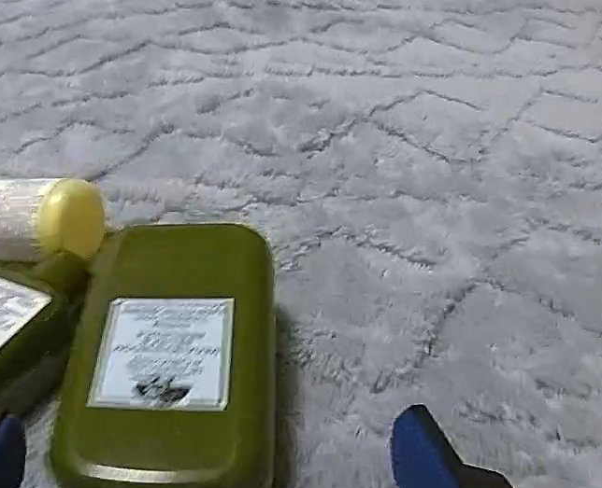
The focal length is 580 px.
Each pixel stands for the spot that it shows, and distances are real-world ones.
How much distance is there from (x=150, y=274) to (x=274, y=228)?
0.079 metres

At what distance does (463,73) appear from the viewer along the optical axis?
359 millimetres

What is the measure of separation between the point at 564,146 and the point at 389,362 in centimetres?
19.6

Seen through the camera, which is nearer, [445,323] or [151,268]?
[151,268]

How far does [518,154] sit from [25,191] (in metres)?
0.233

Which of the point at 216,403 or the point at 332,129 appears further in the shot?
the point at 332,129

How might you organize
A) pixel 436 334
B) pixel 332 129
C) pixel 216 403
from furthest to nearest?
pixel 332 129 > pixel 436 334 > pixel 216 403

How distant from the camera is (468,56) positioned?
0.384 m

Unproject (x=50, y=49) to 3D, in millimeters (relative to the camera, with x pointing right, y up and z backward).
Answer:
(-169, 138, -357)

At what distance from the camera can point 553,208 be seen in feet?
0.809

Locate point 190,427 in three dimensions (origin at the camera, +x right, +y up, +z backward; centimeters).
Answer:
(-2.2, -3.8, -11.2)

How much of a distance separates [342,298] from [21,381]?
0.338 feet

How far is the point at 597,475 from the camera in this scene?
14.5 centimetres

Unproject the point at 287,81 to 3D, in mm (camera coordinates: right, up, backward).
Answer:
(-6, 93, -321)

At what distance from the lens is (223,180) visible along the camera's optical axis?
23.9 cm

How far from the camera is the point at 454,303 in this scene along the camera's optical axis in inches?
7.53

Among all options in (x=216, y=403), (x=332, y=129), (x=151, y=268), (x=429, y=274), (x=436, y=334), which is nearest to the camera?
(x=216, y=403)

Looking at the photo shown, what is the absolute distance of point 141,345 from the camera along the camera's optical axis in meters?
0.127

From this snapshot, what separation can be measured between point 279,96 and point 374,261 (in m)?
0.137

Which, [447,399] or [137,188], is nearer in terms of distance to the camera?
[447,399]

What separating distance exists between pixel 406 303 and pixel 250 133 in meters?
0.124

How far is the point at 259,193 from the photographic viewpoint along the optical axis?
232mm

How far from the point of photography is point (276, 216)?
0.724ft
